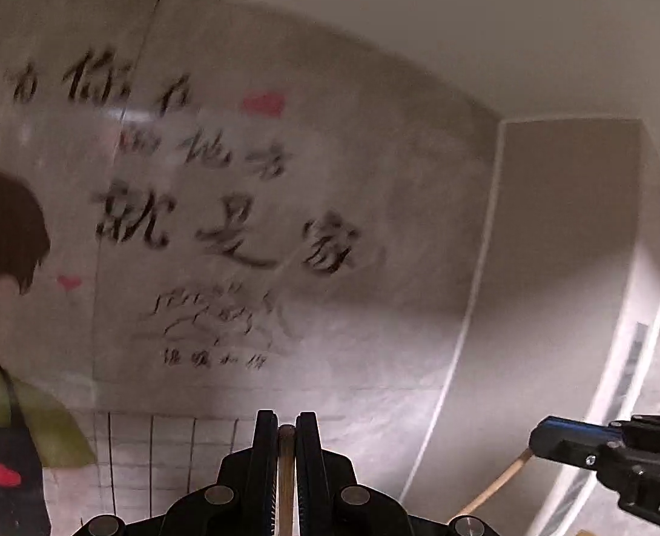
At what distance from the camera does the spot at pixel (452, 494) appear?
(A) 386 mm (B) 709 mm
A
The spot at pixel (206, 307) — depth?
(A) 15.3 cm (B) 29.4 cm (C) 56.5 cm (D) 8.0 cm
B
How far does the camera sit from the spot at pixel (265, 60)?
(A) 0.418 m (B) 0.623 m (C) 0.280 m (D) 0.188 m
C
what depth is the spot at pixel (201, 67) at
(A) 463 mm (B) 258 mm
B
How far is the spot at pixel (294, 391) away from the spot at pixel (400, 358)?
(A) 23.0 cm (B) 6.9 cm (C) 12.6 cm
C
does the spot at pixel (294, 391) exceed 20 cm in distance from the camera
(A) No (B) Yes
B
